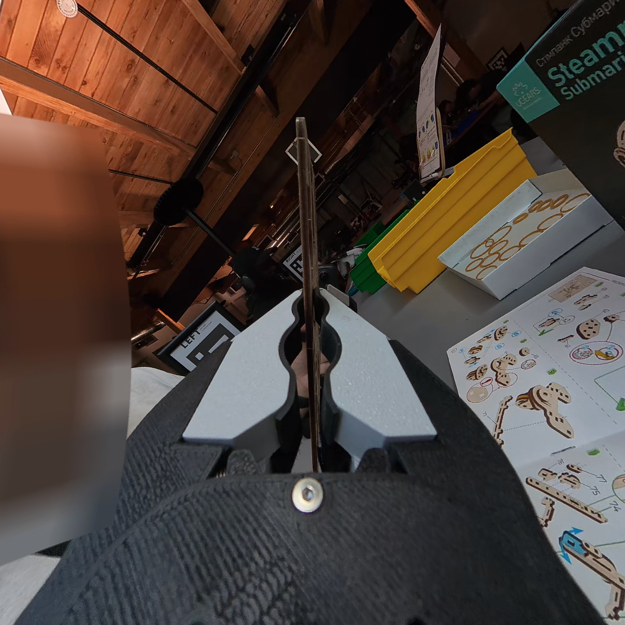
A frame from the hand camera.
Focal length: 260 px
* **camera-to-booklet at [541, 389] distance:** 0.18 metres
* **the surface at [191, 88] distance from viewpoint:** 3.17 metres
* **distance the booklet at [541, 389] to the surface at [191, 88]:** 4.38 metres
